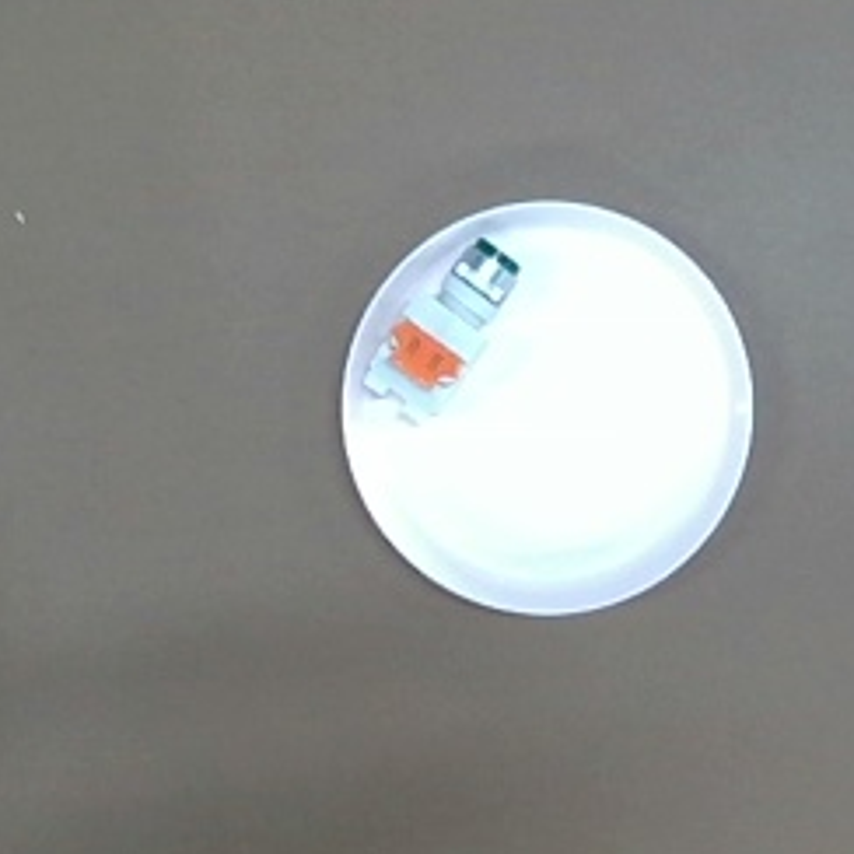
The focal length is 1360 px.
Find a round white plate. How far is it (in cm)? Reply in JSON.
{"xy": [582, 460], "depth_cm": 62.7}
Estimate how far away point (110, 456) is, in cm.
63.3
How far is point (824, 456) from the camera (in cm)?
62.7
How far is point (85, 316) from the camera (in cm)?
62.5
